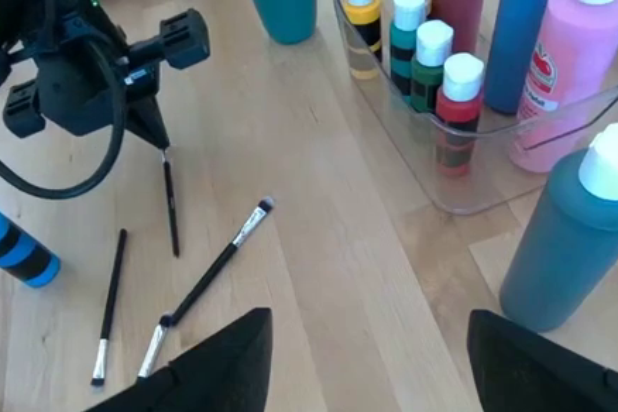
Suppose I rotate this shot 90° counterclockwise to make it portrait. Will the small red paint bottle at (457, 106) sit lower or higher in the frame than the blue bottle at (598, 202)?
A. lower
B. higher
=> A. lower
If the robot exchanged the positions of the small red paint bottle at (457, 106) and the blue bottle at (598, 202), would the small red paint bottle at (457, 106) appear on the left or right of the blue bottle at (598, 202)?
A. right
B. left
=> A. right
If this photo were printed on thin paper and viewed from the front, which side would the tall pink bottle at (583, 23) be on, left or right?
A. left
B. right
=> B. right
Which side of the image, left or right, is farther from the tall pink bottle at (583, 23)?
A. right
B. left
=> B. left
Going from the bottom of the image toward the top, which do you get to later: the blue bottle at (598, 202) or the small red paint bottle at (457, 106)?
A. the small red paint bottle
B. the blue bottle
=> A. the small red paint bottle
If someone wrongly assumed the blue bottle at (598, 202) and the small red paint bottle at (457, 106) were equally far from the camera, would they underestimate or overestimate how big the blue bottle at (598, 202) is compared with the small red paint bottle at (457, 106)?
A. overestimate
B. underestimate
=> A. overestimate
